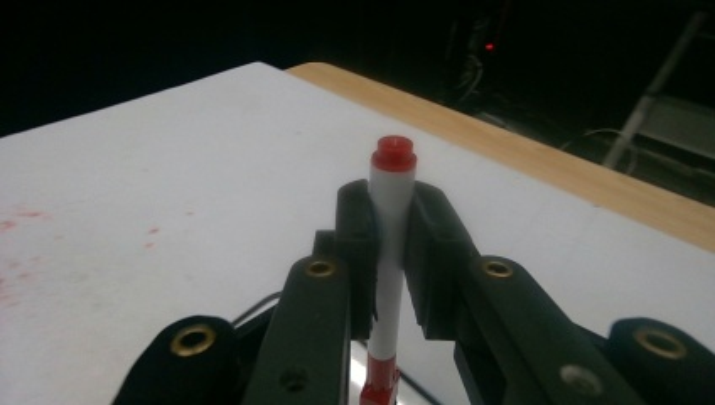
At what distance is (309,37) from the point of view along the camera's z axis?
48.37 inches

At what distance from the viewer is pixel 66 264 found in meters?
0.206

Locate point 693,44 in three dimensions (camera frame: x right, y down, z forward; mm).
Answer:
(1031, -482, 1117)

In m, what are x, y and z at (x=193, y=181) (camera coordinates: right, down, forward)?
(-0.120, -0.015, 0.269)

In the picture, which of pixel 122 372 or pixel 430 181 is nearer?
pixel 122 372

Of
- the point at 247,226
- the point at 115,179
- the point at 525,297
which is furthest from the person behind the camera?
the point at 115,179

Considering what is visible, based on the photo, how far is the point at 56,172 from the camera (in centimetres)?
26.8

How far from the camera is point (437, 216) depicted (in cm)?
8.4

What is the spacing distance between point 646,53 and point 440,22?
0.708 meters

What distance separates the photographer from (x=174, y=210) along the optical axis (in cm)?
24.4

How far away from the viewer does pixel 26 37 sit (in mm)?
683

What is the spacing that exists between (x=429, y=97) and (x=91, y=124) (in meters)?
1.469

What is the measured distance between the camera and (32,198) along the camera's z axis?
247 millimetres

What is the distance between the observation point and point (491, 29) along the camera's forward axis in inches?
65.49

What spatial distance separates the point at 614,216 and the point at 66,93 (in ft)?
3.146

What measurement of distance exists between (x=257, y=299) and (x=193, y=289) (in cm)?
3.6

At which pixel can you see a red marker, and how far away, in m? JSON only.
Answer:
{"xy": [392, 213], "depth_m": 0.093}

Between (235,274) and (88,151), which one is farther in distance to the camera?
(88,151)
